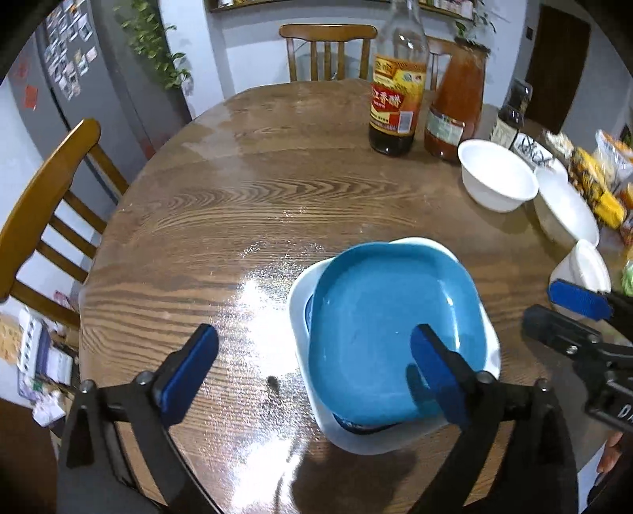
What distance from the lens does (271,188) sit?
27.1cm

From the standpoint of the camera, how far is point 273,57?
94.9 cm

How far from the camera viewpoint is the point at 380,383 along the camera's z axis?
5.74 inches

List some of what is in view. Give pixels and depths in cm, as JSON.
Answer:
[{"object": "round wooden table", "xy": [276, 205], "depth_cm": 25.5}, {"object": "blue plate", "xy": [395, 332], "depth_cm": 16.5}, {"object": "white plate", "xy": [300, 316], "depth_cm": 16.0}]

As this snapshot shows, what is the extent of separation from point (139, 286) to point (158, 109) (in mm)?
1140

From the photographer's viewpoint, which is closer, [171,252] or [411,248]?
[411,248]

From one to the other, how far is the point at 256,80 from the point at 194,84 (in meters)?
0.354

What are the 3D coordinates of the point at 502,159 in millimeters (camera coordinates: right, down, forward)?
(257, -138, 243)

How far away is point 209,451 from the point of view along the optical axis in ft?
0.429

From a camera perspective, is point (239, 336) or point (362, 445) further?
point (239, 336)

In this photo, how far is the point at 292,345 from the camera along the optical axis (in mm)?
179

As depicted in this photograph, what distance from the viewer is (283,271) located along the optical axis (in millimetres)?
213

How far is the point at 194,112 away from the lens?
41.97 inches

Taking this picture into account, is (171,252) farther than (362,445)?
Yes

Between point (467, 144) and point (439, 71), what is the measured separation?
4.058ft

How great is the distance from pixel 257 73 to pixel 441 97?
49.31 inches

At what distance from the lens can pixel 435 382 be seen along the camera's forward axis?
0.080 meters

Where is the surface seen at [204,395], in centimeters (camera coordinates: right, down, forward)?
(-9.0, 10.9, 15.6)
